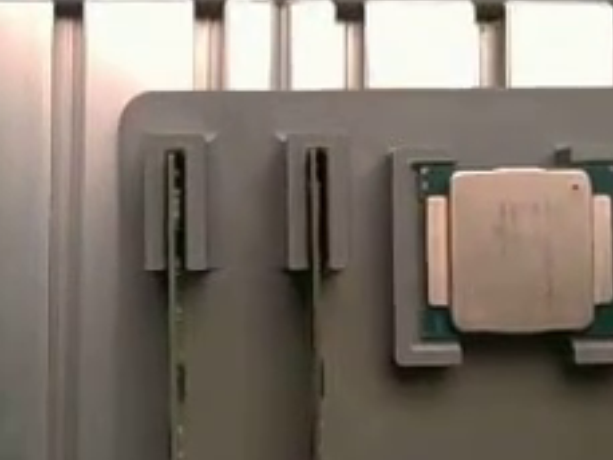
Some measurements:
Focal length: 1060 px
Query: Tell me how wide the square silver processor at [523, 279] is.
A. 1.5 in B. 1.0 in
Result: A
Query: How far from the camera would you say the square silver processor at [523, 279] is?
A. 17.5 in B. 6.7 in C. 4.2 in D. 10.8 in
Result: D
